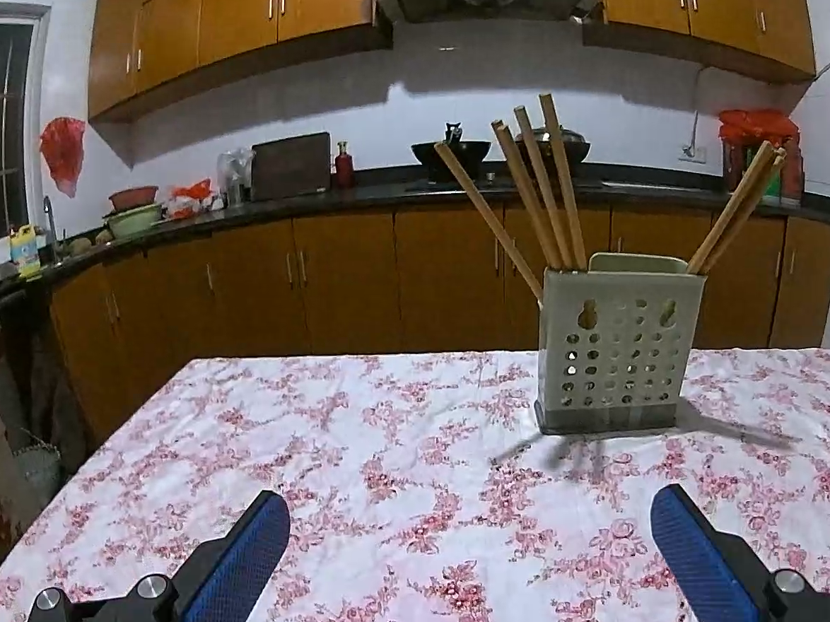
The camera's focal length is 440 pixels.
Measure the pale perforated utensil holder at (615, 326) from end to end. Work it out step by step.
True span ≈ 15.5 cm
Opposite edges: (615, 430), (624, 253)
Apparent span = √((624 - 615)² + (430 - 253)²) = 177 px
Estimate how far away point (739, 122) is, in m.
1.558
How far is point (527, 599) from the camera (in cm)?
22.0
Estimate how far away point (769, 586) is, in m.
0.062
